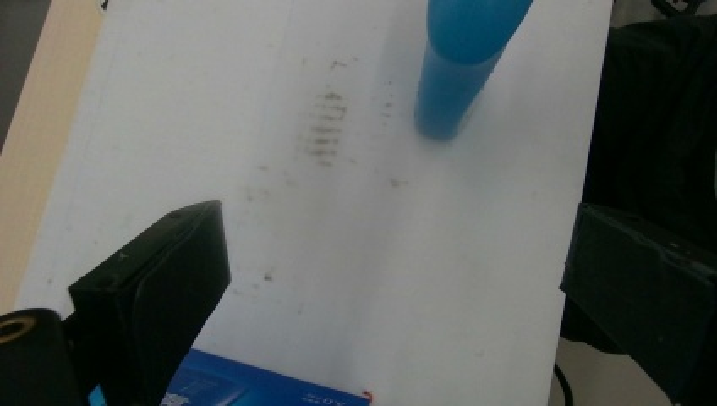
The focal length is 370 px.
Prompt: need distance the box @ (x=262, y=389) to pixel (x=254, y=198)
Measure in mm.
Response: Roughly 165 mm

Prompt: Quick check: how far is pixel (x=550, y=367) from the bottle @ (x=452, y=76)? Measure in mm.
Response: Roughly 253 mm

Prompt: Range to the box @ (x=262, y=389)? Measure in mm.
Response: Roughly 285 mm

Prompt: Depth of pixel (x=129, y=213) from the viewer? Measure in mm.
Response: Roughly 360 mm

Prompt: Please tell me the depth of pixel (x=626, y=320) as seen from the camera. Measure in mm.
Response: Roughly 73 mm

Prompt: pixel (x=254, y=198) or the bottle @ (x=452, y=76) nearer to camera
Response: The bottle @ (x=452, y=76)

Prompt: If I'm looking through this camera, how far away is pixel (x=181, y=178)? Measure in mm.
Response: Roughly 359 mm

